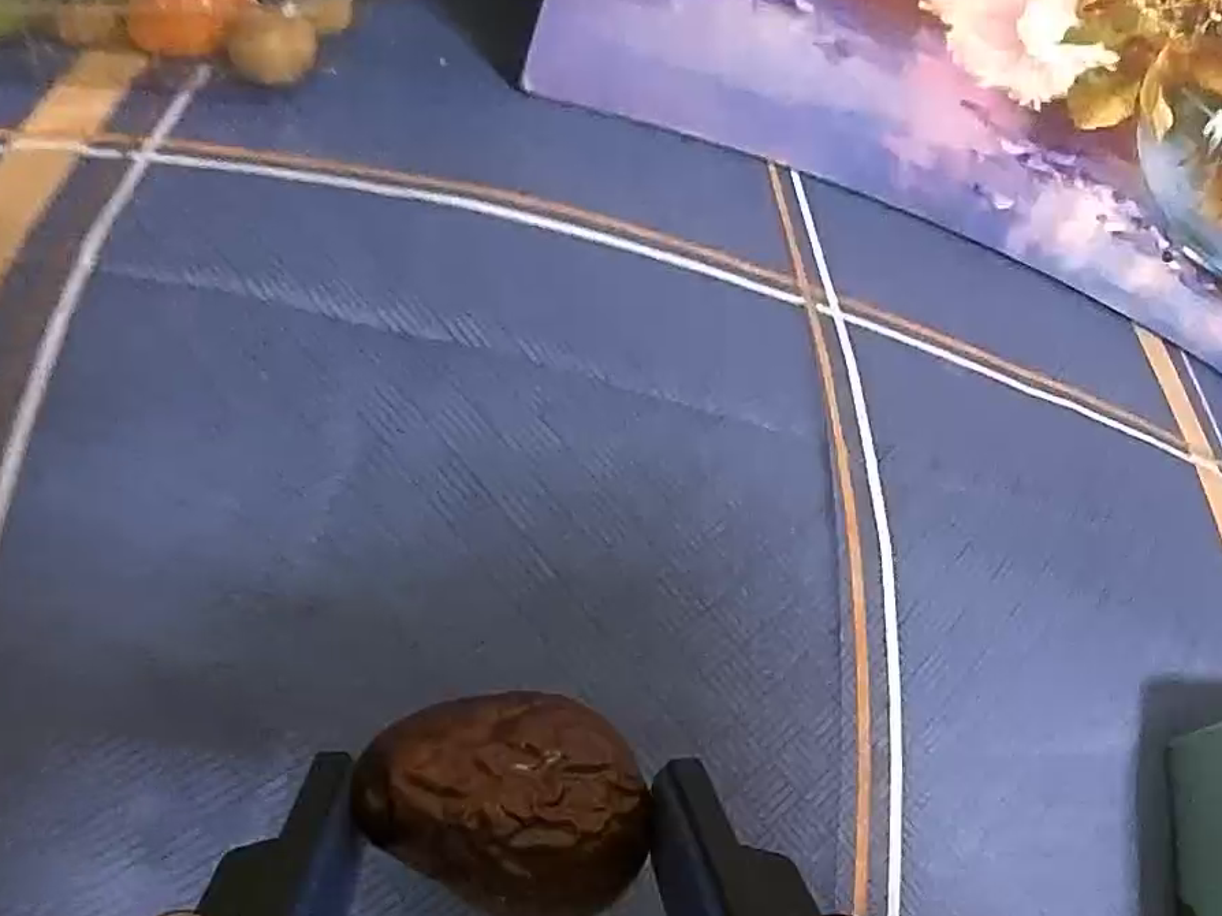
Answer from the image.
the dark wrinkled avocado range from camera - 4 inches
